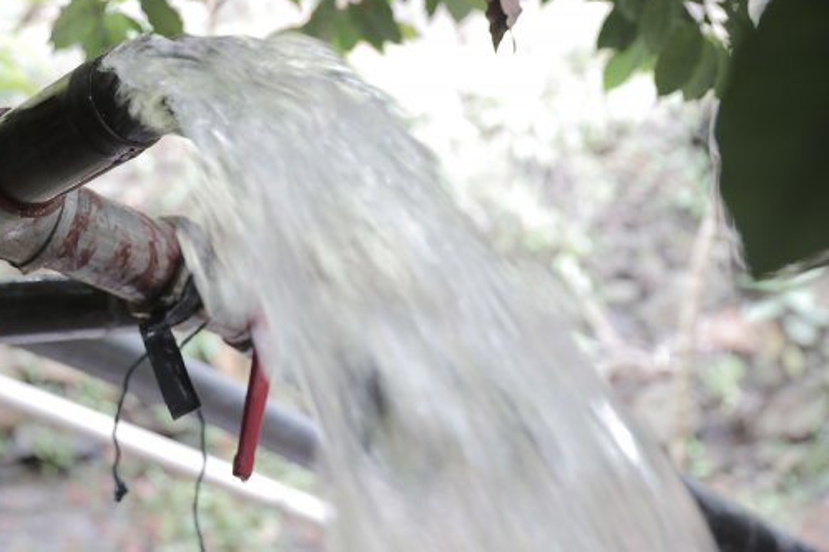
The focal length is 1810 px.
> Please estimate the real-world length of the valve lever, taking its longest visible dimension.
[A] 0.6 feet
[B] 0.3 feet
[B]
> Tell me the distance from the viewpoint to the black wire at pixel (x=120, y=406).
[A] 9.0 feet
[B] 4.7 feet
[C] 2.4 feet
[B]
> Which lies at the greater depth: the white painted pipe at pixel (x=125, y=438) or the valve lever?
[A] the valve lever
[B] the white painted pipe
[B]
